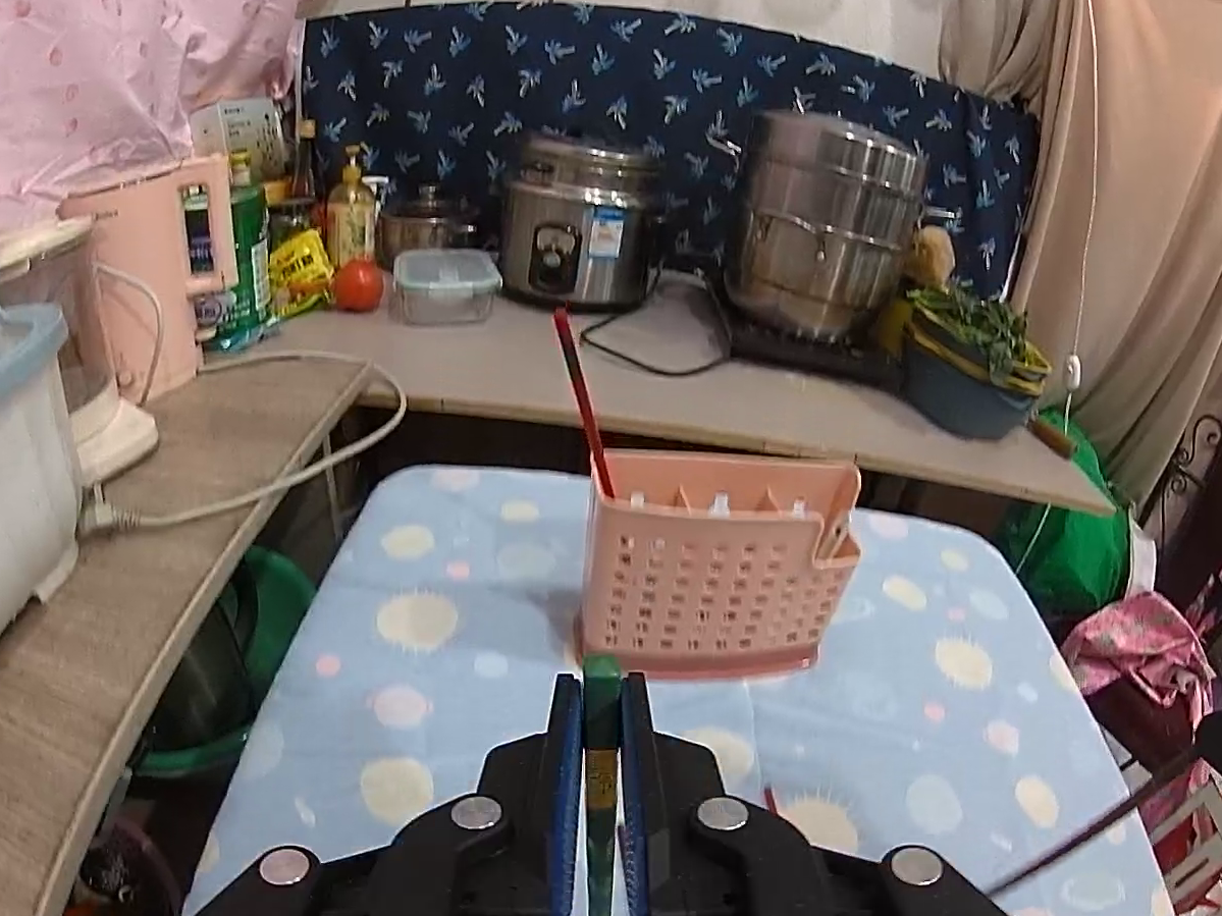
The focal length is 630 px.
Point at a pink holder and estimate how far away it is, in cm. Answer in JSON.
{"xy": [720, 562], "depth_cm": 37.6}
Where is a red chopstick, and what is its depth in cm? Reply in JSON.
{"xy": [561, 319], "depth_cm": 34.1}
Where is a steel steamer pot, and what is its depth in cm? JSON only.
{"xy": [828, 213], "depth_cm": 71.8}
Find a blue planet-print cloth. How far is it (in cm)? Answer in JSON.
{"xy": [935, 723], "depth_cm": 41.4}
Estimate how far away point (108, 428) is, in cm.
44.0
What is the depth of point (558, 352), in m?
0.79
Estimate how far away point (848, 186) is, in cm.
68.6
